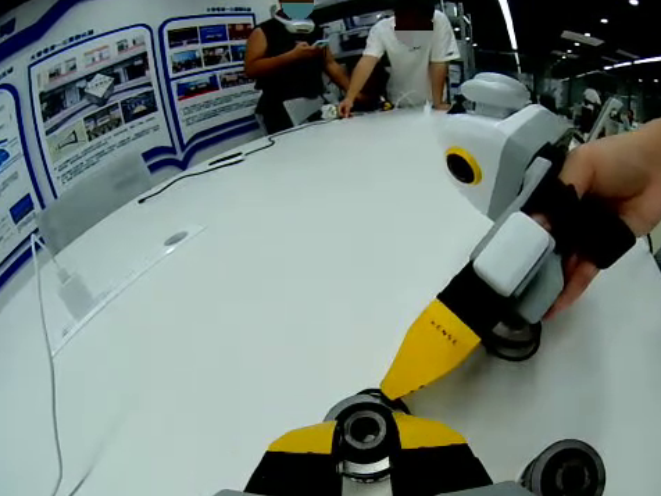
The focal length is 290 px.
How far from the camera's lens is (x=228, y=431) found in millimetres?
136

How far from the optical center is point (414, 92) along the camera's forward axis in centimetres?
136.6

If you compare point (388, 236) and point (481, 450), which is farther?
point (388, 236)

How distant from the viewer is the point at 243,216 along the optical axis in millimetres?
406

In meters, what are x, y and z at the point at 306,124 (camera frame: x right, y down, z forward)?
(-0.124, -0.589, 1.315)

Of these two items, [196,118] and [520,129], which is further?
[196,118]

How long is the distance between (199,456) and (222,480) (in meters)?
0.022

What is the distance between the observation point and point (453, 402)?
129 millimetres

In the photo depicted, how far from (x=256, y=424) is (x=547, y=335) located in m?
0.189

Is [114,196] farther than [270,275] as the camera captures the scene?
Yes

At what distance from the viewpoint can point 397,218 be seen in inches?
12.39

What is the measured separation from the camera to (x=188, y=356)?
193 millimetres

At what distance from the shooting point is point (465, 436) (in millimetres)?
110

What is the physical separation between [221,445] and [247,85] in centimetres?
268.4

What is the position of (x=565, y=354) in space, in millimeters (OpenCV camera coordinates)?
(145, 62, 130)

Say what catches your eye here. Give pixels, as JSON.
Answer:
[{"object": "ring", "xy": [364, 400]}]

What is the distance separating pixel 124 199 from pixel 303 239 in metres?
0.816

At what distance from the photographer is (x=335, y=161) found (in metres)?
0.574
